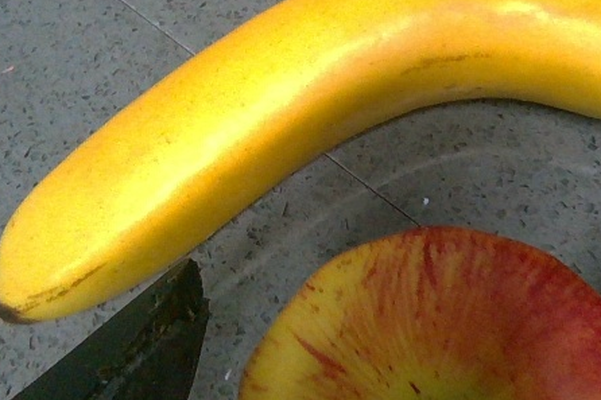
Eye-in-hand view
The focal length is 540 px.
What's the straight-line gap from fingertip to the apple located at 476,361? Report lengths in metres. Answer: 0.029 metres
